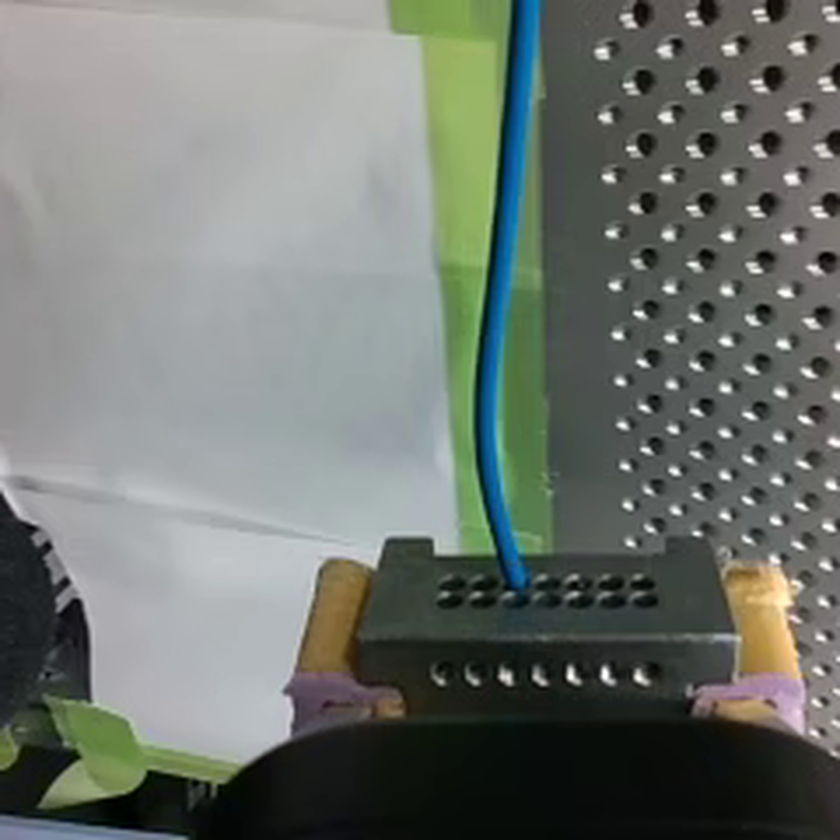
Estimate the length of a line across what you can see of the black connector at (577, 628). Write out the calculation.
Physical size ≈ 4.1 cm
Endpoints: (358, 628), (733, 628)
Size in the image = 733 - 358 = 375 px
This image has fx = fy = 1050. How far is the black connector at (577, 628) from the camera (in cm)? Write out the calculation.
Distance from the camera = focal length × physical size / size in the image = 1050 × 4.1 / 375 = 11.5 cm
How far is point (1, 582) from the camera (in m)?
0.609
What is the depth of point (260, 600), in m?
0.558
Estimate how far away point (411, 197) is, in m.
0.386
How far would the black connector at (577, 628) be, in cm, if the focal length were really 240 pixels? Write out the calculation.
Distance from the camera = focal length × physical size / size in the image = 240 × 4.1 / 375 = 2.6 cm
